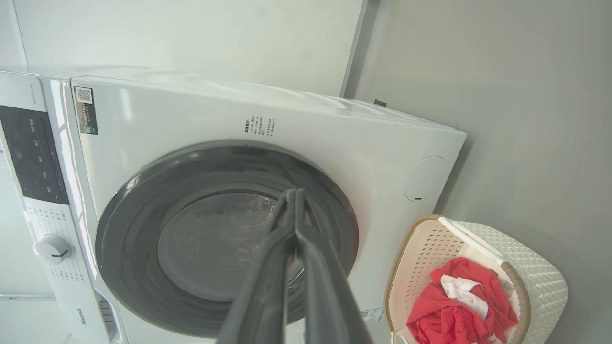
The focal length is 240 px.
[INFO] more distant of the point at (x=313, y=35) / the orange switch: Can't see any orange switch
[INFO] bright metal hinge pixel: Not found
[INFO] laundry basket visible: Yes
